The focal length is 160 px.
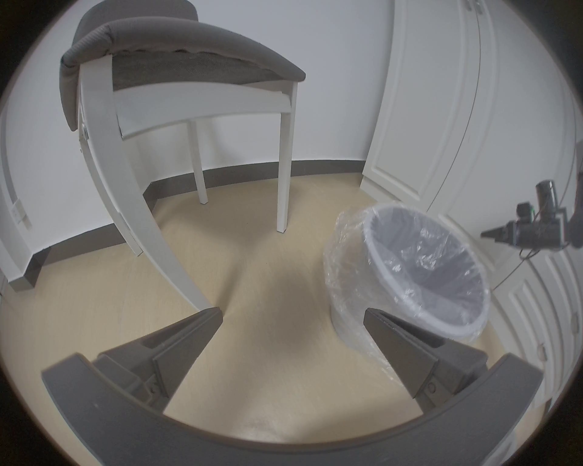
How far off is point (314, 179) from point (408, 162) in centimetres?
49.4

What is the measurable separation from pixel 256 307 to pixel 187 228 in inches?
15.09

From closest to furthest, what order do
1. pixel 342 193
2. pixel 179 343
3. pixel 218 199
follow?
pixel 179 343 < pixel 218 199 < pixel 342 193

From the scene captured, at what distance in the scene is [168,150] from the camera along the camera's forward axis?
51.8cm

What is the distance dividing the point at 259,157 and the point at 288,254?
53.8 centimetres

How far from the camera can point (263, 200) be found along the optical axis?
0.657 metres

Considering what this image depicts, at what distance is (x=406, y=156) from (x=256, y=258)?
713 millimetres

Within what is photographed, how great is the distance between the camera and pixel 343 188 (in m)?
0.819

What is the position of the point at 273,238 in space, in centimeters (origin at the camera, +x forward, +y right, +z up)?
(50.2, -5.7, -1.4)

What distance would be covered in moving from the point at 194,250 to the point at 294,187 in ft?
1.783

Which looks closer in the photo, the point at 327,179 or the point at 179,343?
the point at 179,343

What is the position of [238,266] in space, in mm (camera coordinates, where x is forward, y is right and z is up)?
(411, -145, -88)

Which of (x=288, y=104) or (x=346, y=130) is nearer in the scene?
(x=288, y=104)

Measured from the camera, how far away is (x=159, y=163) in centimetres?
53.3

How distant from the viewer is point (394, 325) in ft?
0.208

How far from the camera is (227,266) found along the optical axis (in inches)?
16.03

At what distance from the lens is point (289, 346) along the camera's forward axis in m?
0.280

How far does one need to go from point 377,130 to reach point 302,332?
86.8cm

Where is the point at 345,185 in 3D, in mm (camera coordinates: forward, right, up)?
(850, 307, 278)

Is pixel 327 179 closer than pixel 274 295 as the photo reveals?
No

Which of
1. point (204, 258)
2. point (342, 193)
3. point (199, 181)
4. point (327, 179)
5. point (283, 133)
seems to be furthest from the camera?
point (327, 179)

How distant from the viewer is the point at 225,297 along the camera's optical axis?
343mm

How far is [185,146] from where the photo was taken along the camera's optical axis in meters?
0.545
